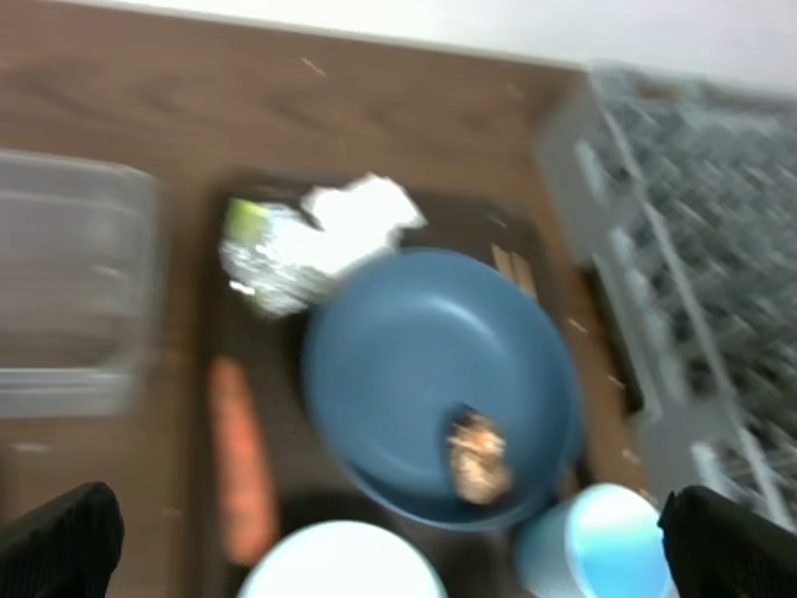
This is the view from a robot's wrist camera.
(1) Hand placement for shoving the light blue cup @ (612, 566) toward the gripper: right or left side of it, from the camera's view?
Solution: Right.
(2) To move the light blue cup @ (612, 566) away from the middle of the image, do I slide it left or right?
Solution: Right.
